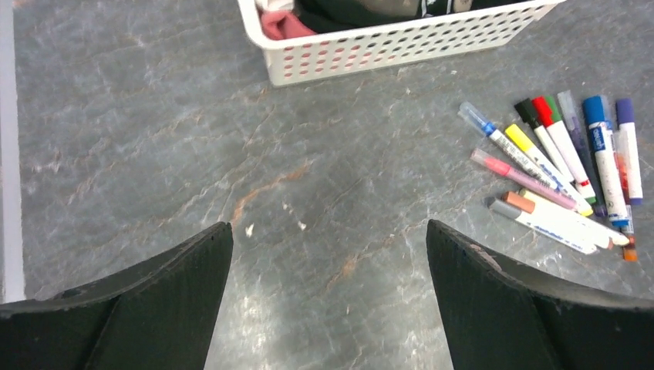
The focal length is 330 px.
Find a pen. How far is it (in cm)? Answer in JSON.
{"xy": [469, 112], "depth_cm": 35.0}
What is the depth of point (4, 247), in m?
0.271
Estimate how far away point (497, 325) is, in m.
0.085
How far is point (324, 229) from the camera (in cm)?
31.0
